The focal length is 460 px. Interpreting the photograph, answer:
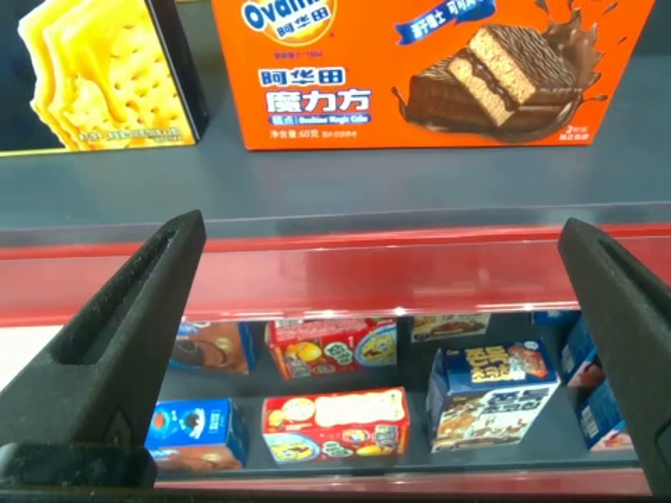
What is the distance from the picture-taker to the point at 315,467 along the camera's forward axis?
0.495m

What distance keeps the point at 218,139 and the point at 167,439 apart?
0.322 meters

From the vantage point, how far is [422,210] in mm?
205

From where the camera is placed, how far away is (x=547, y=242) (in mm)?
195

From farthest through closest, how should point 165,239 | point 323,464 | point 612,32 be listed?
point 323,464 > point 612,32 > point 165,239

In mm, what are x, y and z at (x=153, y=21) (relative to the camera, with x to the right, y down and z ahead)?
(-76, -96, 194)

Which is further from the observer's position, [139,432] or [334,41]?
[334,41]

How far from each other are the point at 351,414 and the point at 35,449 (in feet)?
1.356

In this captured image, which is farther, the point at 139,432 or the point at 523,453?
the point at 523,453

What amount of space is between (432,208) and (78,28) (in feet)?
0.552

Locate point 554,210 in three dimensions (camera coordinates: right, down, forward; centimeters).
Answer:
(9.9, -1.9, 20.5)

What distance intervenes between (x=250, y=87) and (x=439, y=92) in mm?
87

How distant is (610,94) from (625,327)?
162 millimetres

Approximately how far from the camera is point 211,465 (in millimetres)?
471

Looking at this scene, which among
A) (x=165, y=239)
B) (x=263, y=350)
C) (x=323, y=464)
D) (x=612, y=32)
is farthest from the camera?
(x=263, y=350)

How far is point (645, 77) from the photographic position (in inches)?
10.44

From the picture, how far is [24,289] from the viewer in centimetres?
20.5

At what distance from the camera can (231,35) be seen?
7.65 inches

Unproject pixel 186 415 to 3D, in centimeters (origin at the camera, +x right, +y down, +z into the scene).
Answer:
(-14.5, 16.1, 45.1)

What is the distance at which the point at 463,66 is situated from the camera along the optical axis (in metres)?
0.203

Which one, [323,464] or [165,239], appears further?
[323,464]

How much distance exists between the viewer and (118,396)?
8.1 centimetres

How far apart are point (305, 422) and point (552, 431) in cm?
28.1
